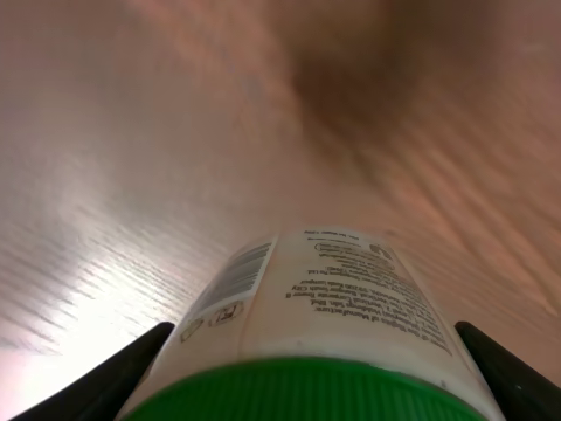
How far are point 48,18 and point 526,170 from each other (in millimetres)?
283

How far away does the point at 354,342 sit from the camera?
0.200 feet

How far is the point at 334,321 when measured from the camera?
0.212 ft

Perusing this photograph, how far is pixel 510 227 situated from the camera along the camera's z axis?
0.247m

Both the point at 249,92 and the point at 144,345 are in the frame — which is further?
the point at 249,92

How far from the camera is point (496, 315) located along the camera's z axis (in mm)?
263

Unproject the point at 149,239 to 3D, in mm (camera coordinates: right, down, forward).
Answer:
(-74, 16, 219)

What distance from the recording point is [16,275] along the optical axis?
0.705 ft

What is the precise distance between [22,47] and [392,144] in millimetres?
196

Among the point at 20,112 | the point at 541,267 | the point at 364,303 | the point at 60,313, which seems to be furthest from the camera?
the point at 541,267

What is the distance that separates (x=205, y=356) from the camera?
0.062 meters

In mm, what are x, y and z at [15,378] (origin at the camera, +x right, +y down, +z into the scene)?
(-154, 98, 230)

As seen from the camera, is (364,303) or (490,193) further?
(490,193)

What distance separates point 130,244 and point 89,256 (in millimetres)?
23

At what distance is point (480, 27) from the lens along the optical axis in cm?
21.1

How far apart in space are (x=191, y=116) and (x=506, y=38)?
0.188m

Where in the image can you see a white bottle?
(320, 305)

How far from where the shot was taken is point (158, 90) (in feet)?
0.655
